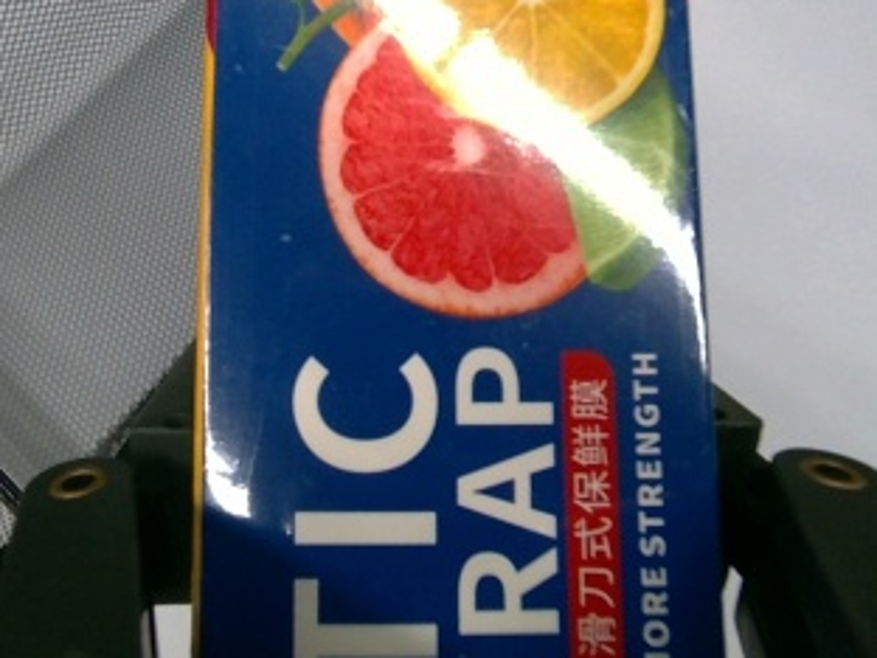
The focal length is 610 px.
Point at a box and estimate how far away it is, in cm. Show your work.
Position in the image: (445, 265)
Opposite edges: (200, 320), (704, 320)
Size in the image = 704 − 200 = 504 px
Real size ≈ 5.9 cm
Distance from the camera = focal length × real size ÷ size in the image = 610 × 5.9 ÷ 504 = 7.1 cm
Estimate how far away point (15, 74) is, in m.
0.316
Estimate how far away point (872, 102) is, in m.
0.269
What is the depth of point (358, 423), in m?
0.070
